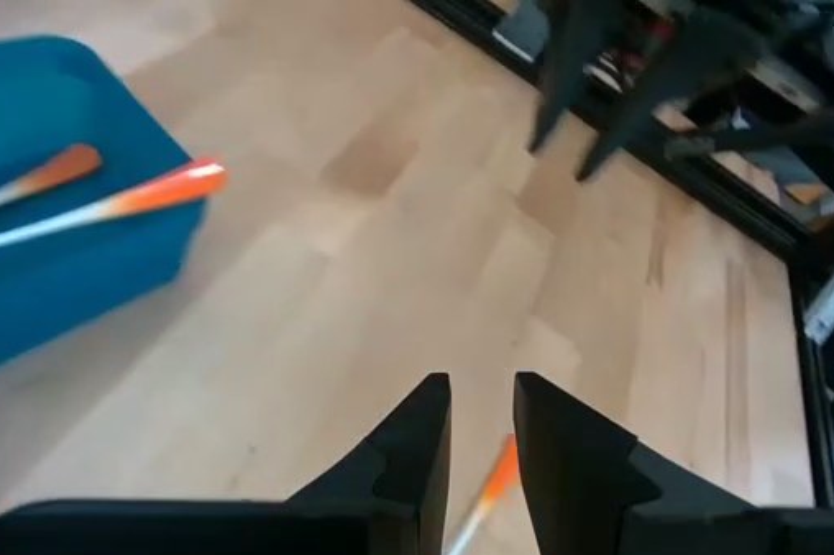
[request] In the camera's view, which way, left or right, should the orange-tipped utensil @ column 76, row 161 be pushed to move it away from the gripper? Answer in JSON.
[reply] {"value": "left"}
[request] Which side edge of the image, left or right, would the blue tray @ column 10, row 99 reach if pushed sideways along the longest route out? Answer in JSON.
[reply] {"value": "right"}
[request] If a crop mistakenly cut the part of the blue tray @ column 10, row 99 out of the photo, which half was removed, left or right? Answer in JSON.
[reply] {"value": "left"}
